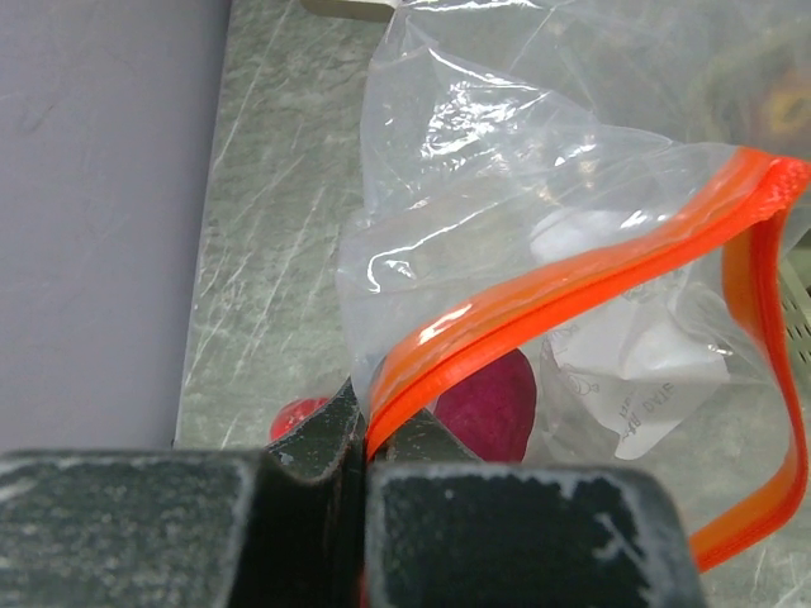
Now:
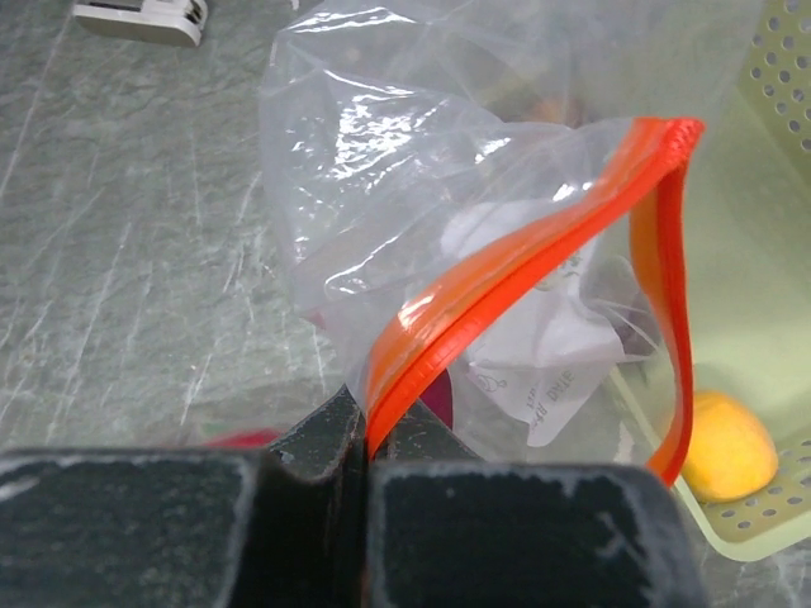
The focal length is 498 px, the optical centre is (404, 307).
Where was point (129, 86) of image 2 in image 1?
[336, 61]
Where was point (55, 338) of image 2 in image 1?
[249, 286]
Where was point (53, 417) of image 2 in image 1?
[241, 355]
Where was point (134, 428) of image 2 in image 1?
[307, 377]
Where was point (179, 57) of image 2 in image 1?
[383, 33]
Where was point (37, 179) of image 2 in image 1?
[251, 144]
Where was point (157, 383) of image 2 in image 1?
[331, 338]
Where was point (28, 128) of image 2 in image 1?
[249, 99]
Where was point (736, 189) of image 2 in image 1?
out of view
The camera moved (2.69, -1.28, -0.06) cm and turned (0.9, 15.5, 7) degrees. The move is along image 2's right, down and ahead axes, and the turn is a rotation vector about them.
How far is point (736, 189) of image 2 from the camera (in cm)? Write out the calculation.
Match in image 1: out of view, so can't triangulate
Estimated depth ≈ 34.6 cm
